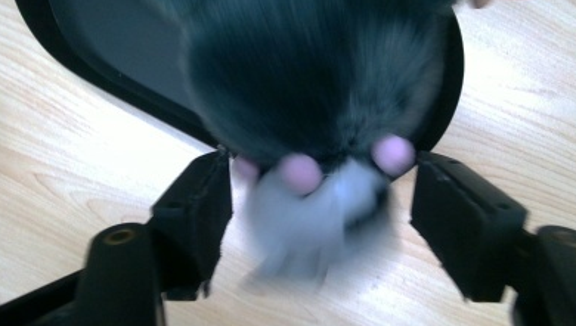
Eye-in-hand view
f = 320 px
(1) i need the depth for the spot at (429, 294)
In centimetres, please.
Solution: 24.2
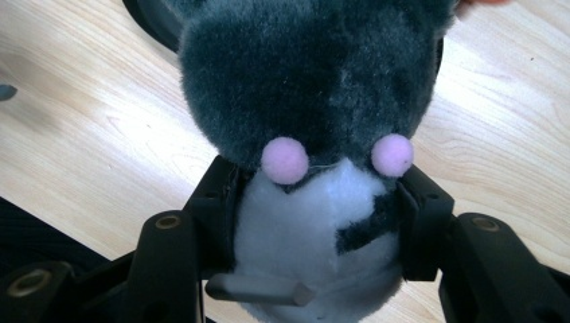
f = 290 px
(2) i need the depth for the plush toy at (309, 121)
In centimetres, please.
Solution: 6.0
